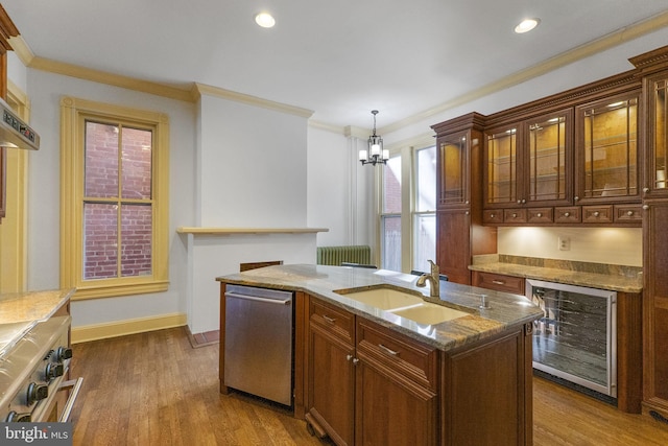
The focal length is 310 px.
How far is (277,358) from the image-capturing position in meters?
2.21

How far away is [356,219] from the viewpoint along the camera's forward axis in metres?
5.70

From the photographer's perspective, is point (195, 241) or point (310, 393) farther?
point (195, 241)

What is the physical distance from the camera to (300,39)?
2.86 metres

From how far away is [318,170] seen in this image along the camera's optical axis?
5.36 m

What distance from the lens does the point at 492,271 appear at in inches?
124

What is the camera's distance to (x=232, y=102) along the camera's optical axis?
158 inches

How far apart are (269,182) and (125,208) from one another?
70.9 inches

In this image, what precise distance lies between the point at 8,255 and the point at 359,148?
4.85 metres

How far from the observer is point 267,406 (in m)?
2.30

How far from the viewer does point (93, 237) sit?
3.64 meters

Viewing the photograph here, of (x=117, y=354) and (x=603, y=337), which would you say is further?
(x=117, y=354)

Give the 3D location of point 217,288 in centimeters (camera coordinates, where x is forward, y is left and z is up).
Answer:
(386, 146, -82)

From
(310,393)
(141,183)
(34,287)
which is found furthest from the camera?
(141,183)

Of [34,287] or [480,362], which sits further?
[34,287]

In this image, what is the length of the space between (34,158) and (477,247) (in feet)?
16.1

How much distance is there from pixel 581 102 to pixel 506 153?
2.53 feet

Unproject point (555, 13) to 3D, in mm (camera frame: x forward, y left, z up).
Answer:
(2484, -1787, 1690)

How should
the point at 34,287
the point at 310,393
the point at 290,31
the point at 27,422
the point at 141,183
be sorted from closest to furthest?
the point at 27,422, the point at 310,393, the point at 290,31, the point at 34,287, the point at 141,183

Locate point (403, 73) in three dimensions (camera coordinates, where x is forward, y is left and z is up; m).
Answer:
(3.51, -0.79, 1.70)

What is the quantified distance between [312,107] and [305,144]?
55 cm

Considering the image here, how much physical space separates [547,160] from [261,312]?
303 cm

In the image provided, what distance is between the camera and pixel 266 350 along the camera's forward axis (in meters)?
2.24
